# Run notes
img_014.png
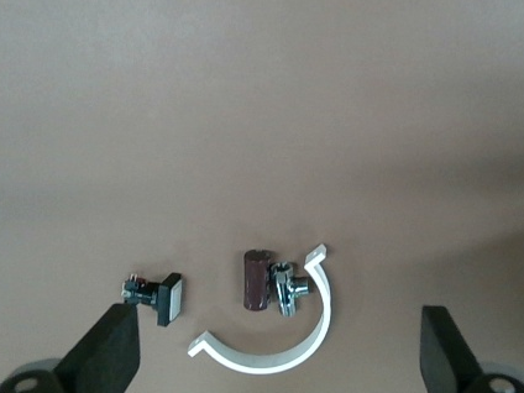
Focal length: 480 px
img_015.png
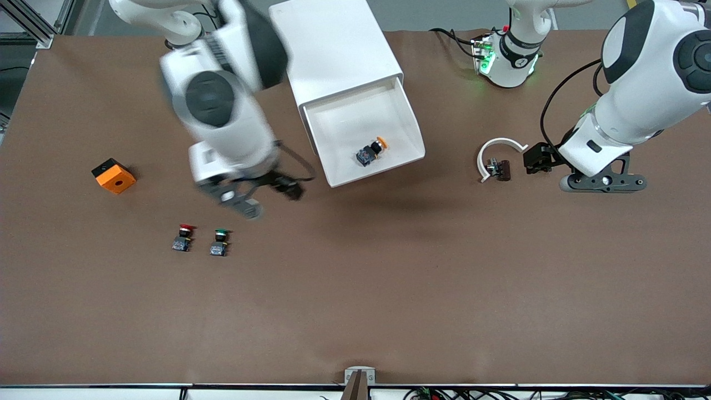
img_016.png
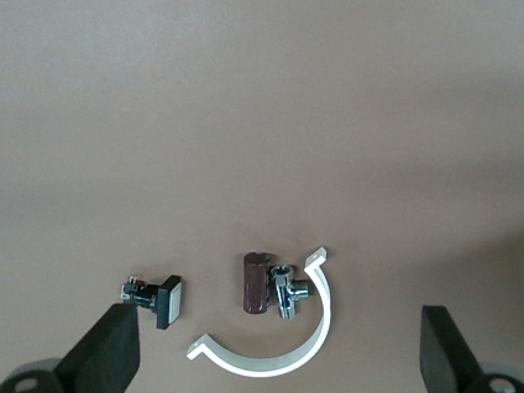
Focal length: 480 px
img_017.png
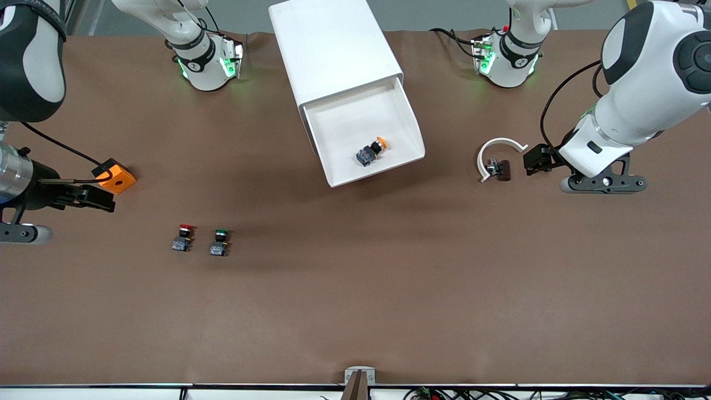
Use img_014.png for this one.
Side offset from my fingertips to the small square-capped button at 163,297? Left by 0.149 m
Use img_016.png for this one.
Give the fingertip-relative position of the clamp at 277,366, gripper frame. Left by 0.027 m, then down by 0.218 m, then forward by 0.366 m
